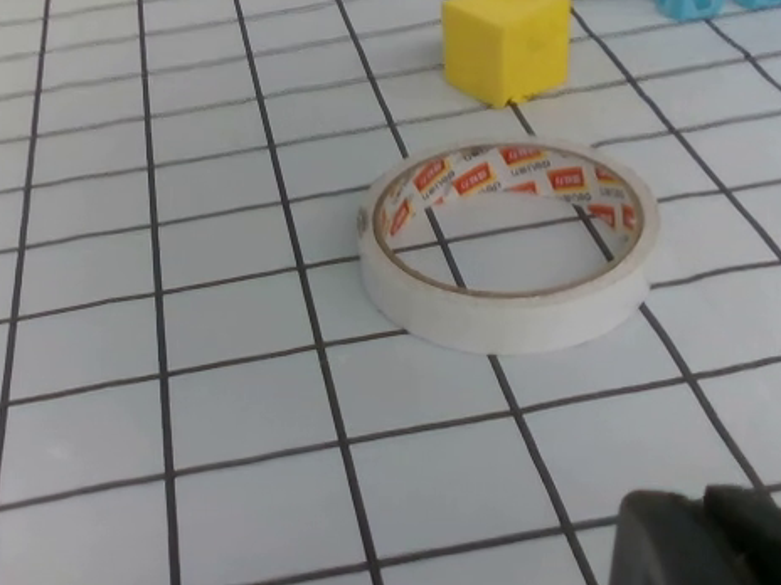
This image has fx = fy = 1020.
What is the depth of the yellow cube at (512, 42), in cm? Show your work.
True size ≈ 4.9 cm
Opposite edges: (445, 42), (569, 42)
Size in pixels = 569 - 445 = 124 px
Depth = focal length · true size / size in pixels = 1020 · 4.9 / 124 = 40.3 cm
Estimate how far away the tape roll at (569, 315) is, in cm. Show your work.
True size ≈ 8.9 cm
Opposite edges: (359, 246), (653, 246)
Size in pixels = 653 - 359 = 294 px
Depth = focal length · true size / size in pixels = 1020 · 8.9 / 294 = 30.9 cm
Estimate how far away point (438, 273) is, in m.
0.34
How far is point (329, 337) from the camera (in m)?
0.32
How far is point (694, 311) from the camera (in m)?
0.31
